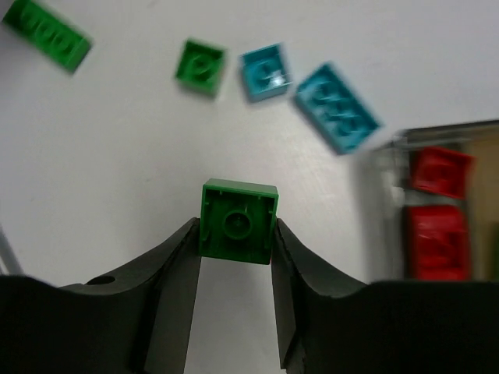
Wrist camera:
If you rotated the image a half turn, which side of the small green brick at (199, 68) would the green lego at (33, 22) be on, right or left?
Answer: right
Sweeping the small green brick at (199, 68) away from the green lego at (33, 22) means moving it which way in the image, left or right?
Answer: right
